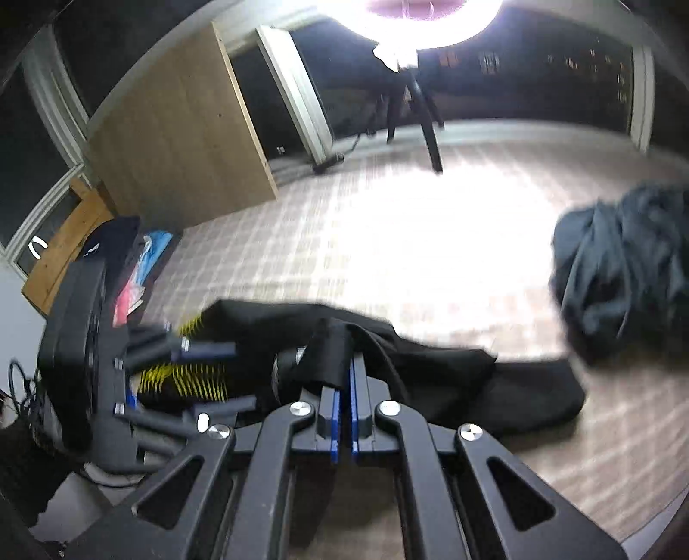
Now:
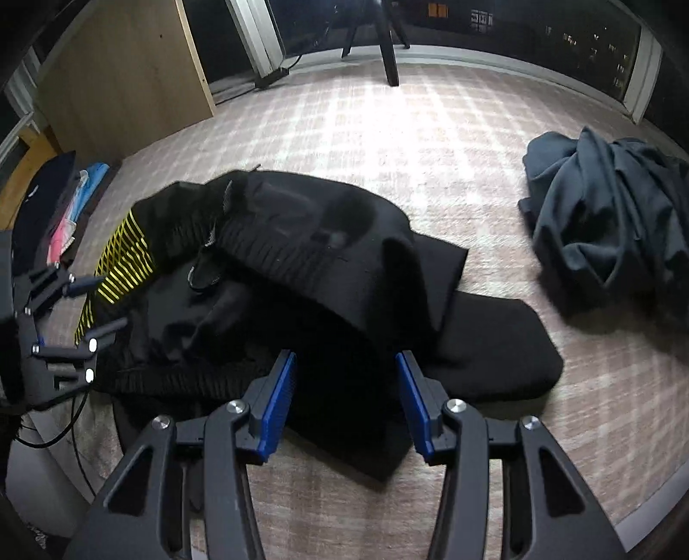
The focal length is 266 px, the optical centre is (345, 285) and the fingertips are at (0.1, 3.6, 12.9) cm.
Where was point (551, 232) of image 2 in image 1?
[573, 306]
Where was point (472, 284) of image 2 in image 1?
[517, 351]
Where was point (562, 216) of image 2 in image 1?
[581, 290]
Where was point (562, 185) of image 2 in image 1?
[581, 262]
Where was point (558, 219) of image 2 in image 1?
[579, 291]
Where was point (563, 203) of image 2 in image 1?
[583, 278]
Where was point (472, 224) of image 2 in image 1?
[514, 302]
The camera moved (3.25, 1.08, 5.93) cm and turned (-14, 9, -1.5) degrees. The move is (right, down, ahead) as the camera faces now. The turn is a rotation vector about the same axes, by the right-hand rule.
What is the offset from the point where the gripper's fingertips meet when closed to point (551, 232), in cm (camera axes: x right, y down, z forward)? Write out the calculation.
Same point in image 1: (573, 306)
Lens distortion: too large to triangulate
Depth ≈ 13.3 cm
Right of the camera ≈ 13.6 cm
Down from the camera ≈ -3.5 cm
Offset = (right, down, depth) - fingertips = (13.6, -3.5, 13.3) - (0.1, 3.6, 12.9) = (13.5, -7.1, 0.4) cm
Between the fingers? no
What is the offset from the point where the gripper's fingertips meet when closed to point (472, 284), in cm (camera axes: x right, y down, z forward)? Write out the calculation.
Same point in image 1: (517, 351)
Lens distortion: too large to triangulate
Depth ≈ 17.5 cm
Right of the camera ≈ 9.1 cm
Down from the camera ≈ 0.0 cm
Offset = (right, down, depth) - fingertips = (9.1, 0.0, 17.5) - (0.1, 3.6, 12.9) = (9.0, -3.6, 4.6) cm
Between the fingers? no
